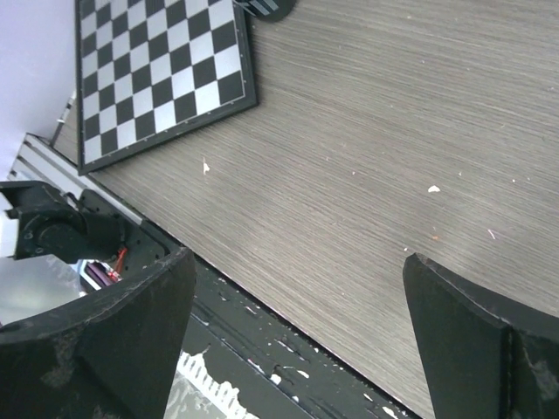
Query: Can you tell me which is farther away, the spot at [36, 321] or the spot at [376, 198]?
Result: spot at [376, 198]
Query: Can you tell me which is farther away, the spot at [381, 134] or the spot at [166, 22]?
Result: spot at [166, 22]
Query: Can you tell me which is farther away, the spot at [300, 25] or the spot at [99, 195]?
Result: spot at [99, 195]
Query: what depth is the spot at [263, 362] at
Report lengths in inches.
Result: 16.2
